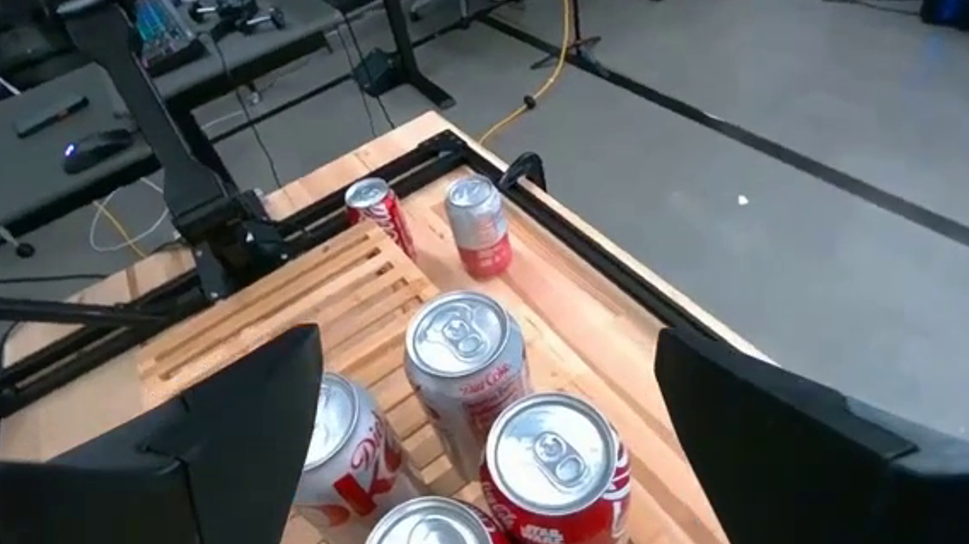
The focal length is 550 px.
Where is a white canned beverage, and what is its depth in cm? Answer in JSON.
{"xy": [359, 481], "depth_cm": 26.9}
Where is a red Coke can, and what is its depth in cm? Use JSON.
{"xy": [434, 527], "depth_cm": 21.7}
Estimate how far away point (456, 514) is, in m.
0.218
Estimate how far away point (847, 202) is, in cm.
173.8
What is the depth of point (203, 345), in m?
0.488
